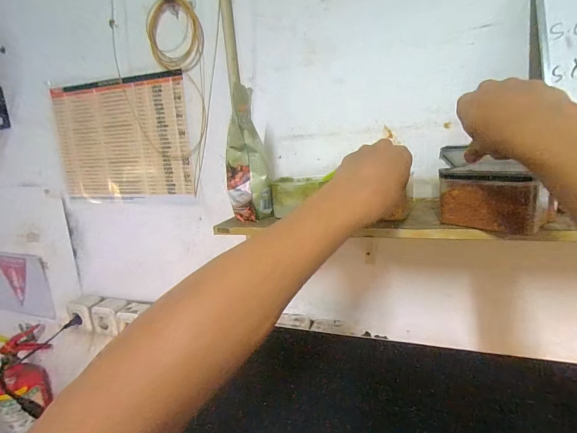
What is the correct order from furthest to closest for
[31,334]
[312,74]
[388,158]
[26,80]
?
[31,334], [26,80], [312,74], [388,158]

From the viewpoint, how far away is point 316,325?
2.144 feet

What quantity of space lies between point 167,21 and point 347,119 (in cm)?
43.1

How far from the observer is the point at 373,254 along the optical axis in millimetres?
596

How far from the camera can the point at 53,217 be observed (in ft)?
2.94

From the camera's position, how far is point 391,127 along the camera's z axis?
534 millimetres

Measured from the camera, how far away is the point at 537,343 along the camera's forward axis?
531mm

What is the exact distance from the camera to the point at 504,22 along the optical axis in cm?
44.7

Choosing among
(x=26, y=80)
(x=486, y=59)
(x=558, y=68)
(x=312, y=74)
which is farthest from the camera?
(x=26, y=80)

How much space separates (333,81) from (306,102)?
0.202 feet

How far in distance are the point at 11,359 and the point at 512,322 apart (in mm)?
1386

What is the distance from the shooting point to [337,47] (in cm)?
53.1

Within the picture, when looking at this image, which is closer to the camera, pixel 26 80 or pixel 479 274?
pixel 479 274

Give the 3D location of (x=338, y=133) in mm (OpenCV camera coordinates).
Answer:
(96, -159, 570)

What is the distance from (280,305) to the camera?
0.23m

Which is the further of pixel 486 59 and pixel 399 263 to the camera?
pixel 399 263

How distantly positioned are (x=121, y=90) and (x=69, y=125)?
211 millimetres

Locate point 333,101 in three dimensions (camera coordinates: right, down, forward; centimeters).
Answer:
(8.6, -21.5, 55.8)

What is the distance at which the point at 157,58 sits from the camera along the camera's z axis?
64.6cm

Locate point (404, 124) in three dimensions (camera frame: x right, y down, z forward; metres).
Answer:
(0.206, -0.163, 0.527)

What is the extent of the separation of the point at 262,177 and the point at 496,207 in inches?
11.93

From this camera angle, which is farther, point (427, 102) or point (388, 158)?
point (427, 102)

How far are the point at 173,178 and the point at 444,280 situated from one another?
62.4cm
